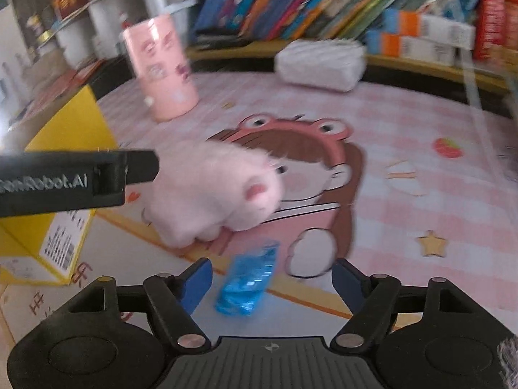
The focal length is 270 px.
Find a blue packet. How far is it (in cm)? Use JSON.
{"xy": [249, 283], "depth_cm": 15.3}
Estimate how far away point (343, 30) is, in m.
0.41
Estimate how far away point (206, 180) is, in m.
0.17
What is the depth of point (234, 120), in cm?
34.5
